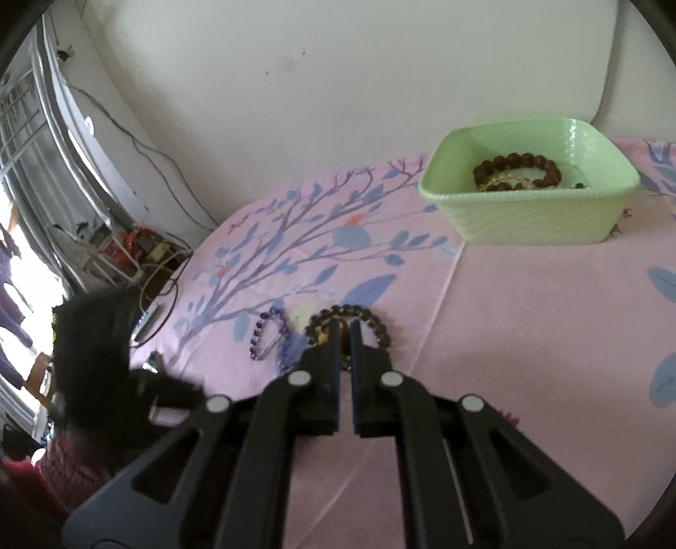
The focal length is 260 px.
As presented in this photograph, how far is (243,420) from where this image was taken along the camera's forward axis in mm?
65

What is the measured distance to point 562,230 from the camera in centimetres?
12.7

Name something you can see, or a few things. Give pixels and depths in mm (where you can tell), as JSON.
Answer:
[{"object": "pale green rectangular plastic tray", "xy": [524, 220], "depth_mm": 138}, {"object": "blue-leafed tree", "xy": [369, 291], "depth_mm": 206}, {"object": "dark brown round-bead bracelet", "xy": [382, 327]}, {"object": "purple bead bracelet", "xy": [271, 334]}]

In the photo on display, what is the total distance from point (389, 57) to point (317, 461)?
38.7cm

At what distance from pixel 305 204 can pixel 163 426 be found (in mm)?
384

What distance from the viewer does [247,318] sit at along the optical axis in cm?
26.2

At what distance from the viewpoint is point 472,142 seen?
0.245m

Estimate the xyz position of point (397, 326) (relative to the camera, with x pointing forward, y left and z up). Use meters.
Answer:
(0.168, -0.037, -0.040)

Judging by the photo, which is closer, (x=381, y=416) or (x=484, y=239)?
(x=381, y=416)

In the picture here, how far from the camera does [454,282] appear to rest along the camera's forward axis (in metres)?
0.170

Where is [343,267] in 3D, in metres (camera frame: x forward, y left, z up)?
(0.245, -0.001, -0.001)

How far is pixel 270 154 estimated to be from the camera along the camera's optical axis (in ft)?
1.492

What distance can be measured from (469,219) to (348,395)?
0.463 feet

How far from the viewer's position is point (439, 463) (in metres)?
0.045

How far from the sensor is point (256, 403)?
0.226 feet

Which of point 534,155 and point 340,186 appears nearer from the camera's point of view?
point 534,155

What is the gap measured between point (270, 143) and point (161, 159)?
0.468m

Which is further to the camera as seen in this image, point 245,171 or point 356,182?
point 245,171
